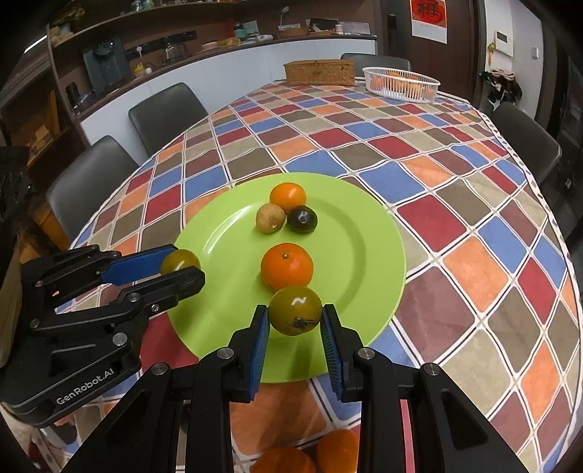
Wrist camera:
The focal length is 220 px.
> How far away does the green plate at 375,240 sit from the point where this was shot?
about 0.19 m
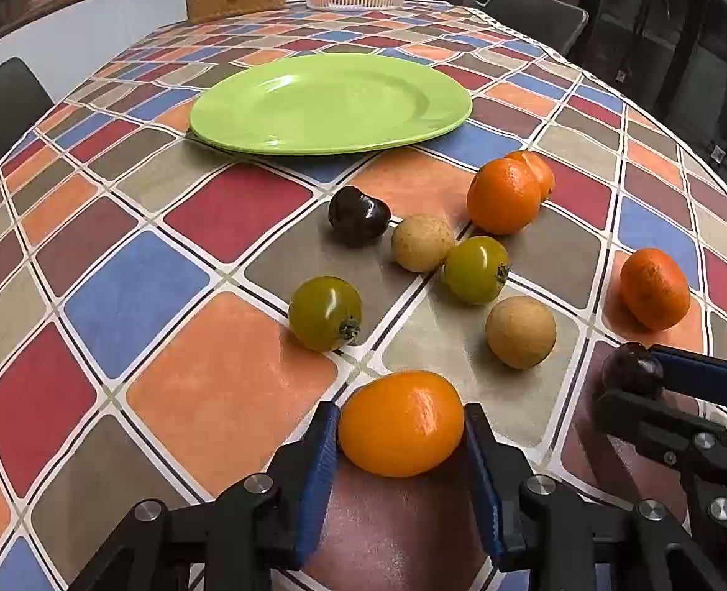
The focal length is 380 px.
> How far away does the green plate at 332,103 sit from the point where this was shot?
about 0.28 m
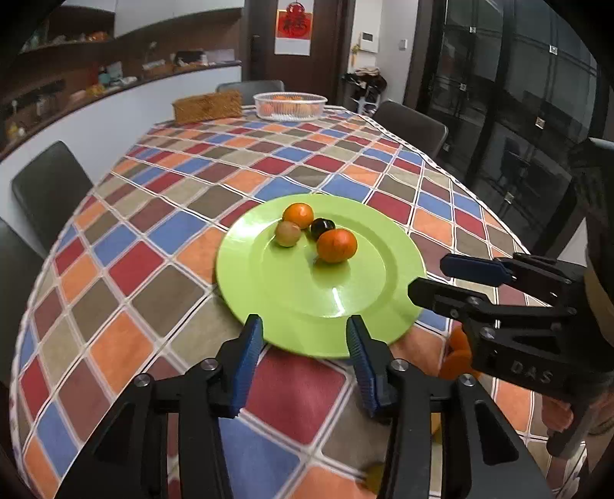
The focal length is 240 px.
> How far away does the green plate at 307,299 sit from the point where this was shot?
about 0.22 m
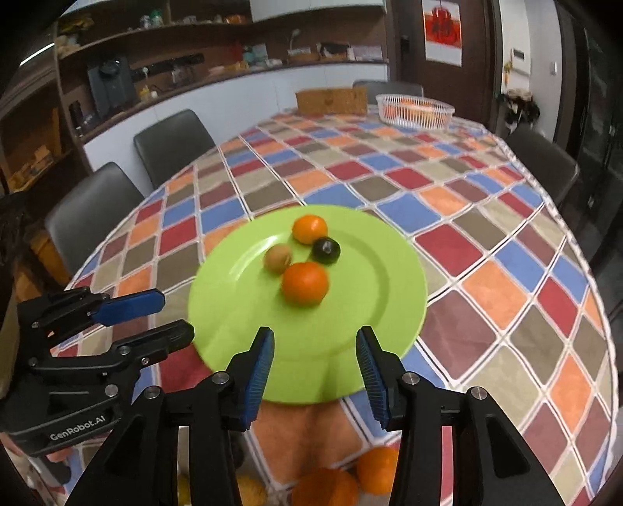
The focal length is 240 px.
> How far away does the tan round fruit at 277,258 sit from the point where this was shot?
about 0.22 m
